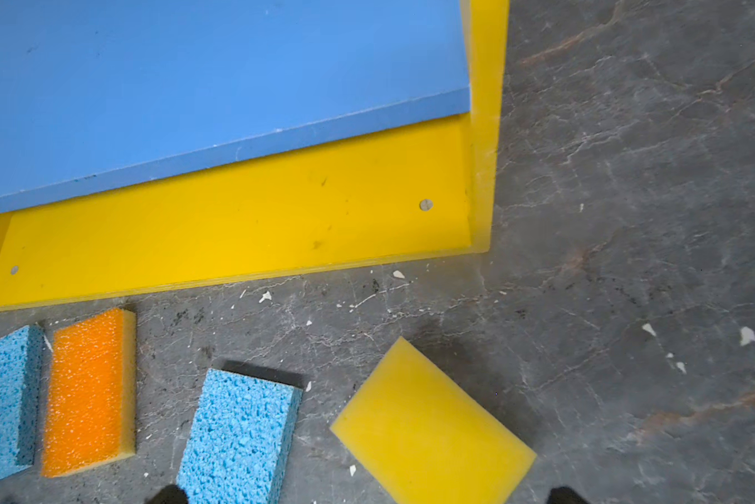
Question: Asked which side of the scourer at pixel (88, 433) the light blue sponge at pixel (230, 477) is on, which answer would be the truth, left or right?
Answer: right

Question: If the light blue sponge at pixel (230, 477) slid steadily rightward across the picture while the scourer stayed put, would their side-to-side gap shrink at first?
Answer: no

